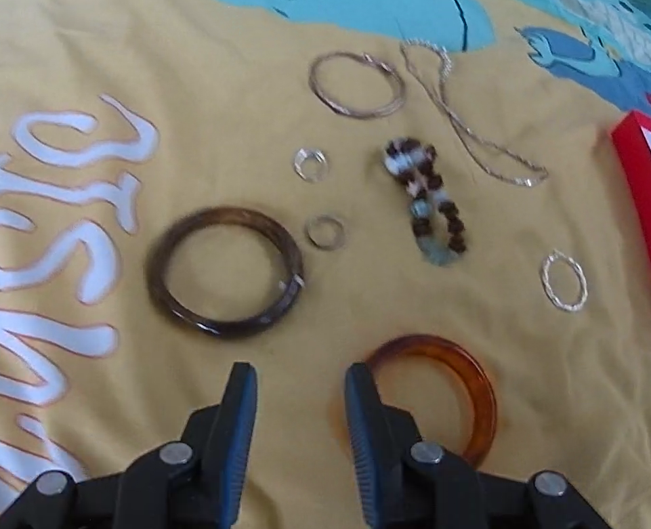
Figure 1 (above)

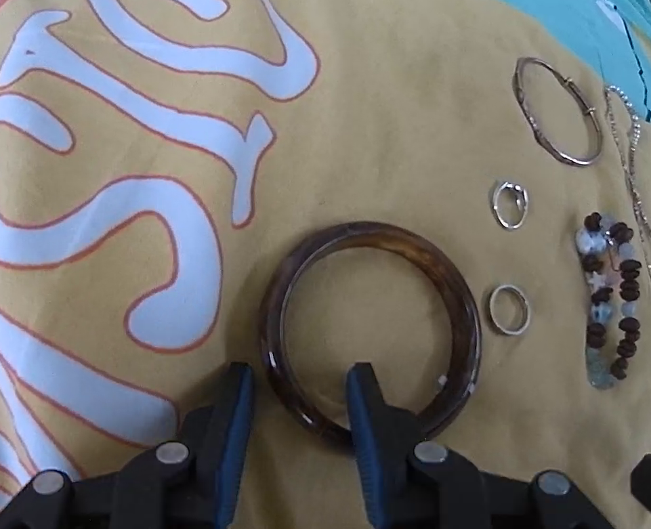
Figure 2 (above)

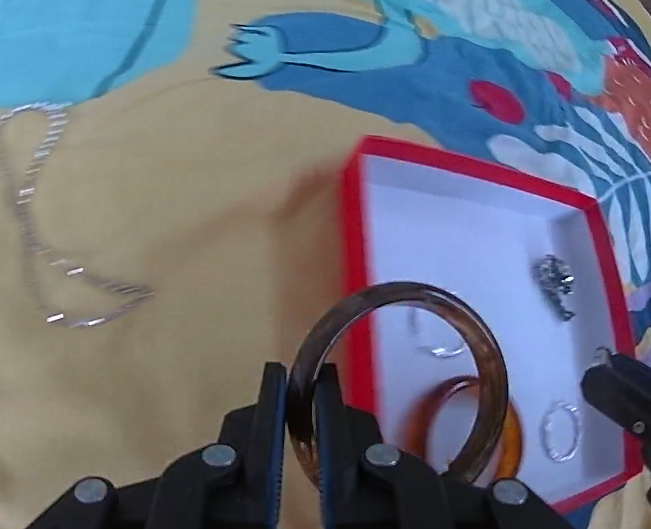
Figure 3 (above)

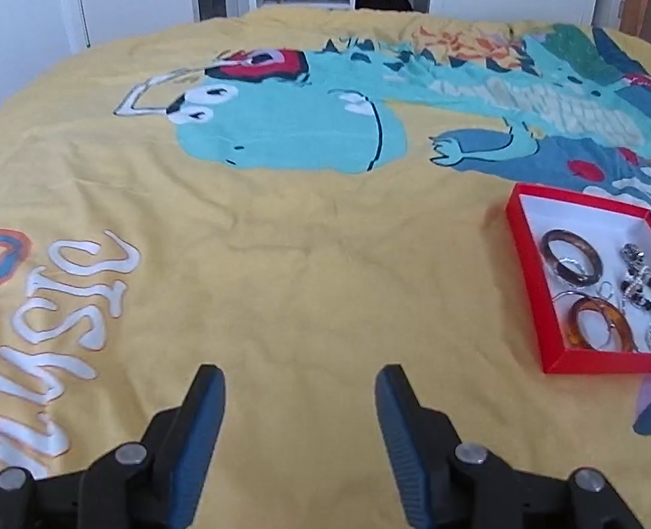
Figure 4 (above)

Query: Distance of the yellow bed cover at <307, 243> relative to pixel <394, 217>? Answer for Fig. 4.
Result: About 95 millimeters
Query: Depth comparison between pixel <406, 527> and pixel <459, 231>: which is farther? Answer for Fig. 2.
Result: Pixel <459, 231>
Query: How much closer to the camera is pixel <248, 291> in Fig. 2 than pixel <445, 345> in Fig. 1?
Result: 81 millimeters
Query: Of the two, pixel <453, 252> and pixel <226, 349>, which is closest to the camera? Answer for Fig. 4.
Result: Pixel <226, 349>
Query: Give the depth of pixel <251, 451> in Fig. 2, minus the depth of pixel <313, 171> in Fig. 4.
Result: -363 millimeters
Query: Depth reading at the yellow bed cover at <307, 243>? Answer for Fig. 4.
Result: About 394 millimeters
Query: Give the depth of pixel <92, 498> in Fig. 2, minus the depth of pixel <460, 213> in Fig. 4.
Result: -362 millimeters
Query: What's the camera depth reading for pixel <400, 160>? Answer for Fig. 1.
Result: About 251 millimeters
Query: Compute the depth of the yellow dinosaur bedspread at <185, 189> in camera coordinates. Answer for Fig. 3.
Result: About 215 millimeters
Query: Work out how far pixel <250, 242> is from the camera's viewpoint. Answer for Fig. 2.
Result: About 121 millimeters
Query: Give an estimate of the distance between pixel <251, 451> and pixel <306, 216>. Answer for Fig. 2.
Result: About 74 millimeters
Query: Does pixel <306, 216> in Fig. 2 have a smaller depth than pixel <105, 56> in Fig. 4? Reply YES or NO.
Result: YES
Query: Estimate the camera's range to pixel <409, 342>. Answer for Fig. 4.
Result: About 322 millimeters
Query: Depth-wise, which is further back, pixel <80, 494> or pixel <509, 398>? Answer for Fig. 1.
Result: Pixel <509, 398>
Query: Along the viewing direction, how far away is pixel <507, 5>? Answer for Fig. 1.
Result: About 408 millimeters
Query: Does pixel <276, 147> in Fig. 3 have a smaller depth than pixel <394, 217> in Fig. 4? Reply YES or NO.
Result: YES
